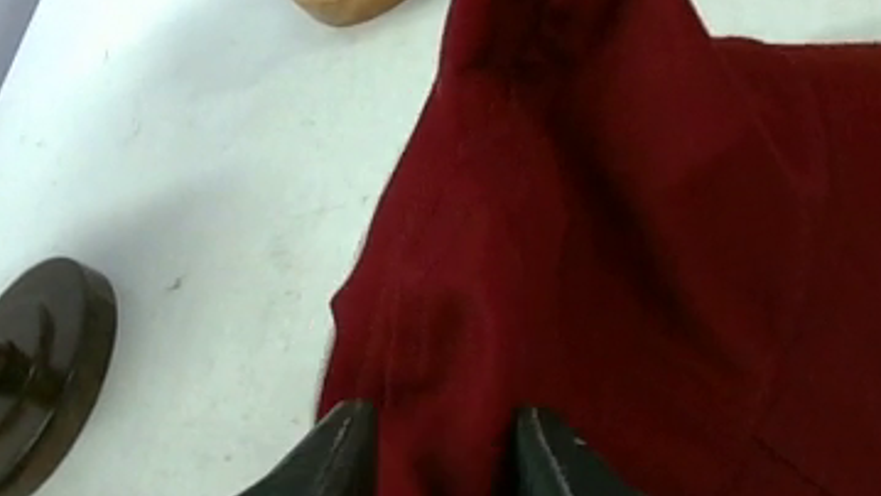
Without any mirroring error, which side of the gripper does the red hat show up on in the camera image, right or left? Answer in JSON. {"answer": "right"}
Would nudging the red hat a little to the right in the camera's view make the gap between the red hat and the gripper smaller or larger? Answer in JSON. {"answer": "larger"}
